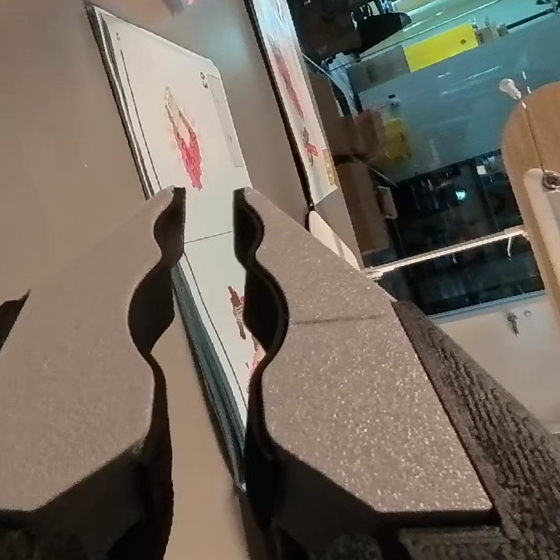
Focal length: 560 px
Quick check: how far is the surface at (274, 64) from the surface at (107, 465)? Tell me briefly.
The surface at (274, 64) and the surface at (107, 465) are 438 mm apart.
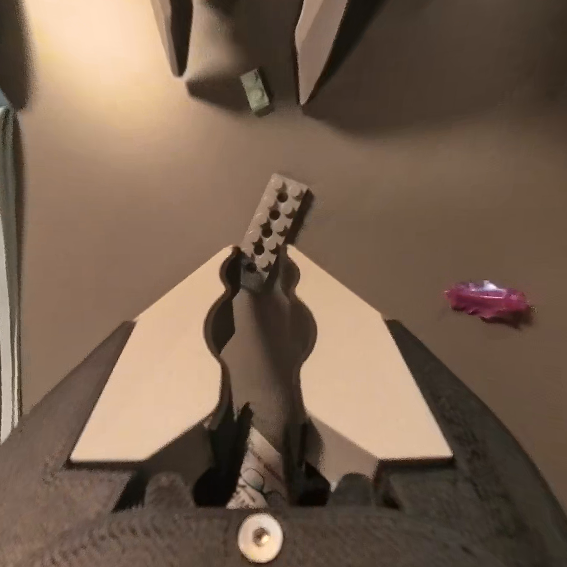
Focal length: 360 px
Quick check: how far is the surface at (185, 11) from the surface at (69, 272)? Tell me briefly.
The surface at (185, 11) and the surface at (69, 272) are 123 mm apart.
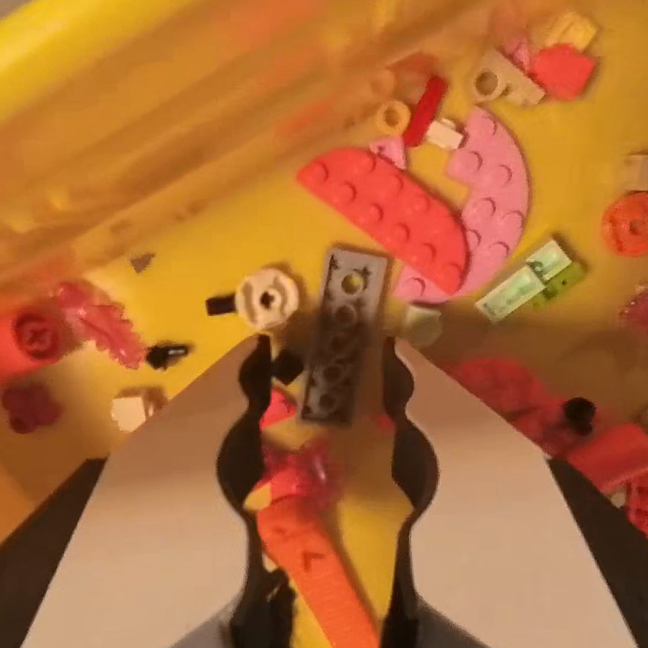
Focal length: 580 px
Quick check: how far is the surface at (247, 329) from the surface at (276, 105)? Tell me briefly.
The surface at (247, 329) and the surface at (276, 105) are 72 mm apart.
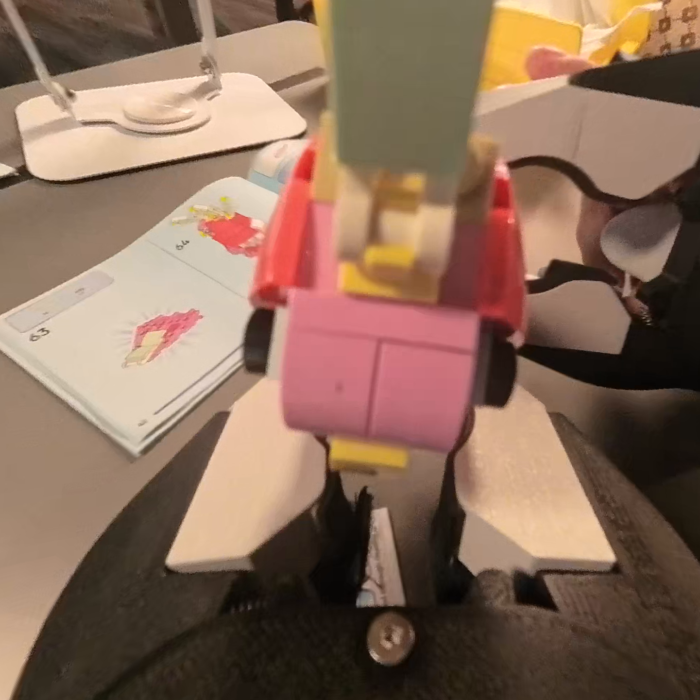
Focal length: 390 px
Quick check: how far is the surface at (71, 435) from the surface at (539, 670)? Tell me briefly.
The surface at (71, 435) and the surface at (539, 670) are 215 mm apart.
